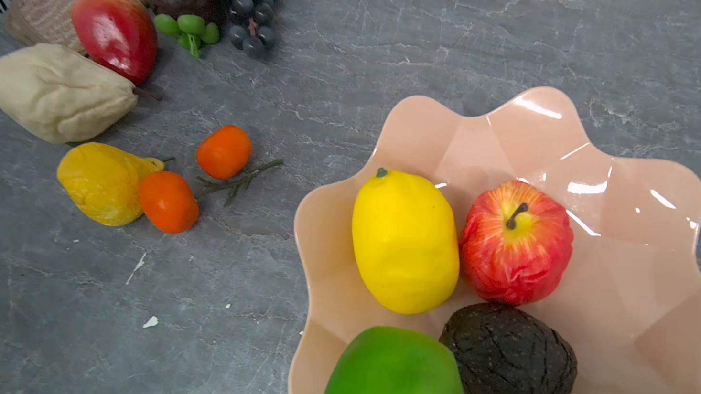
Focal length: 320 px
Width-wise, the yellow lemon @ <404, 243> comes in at 0.058 m.
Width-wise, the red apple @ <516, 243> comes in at 0.059 m.
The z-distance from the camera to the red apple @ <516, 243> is 0.177 m.
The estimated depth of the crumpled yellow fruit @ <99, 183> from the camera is 0.224 m.
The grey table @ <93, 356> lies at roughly 0.228 m from the camera.
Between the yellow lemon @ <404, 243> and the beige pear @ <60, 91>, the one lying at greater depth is the beige pear.
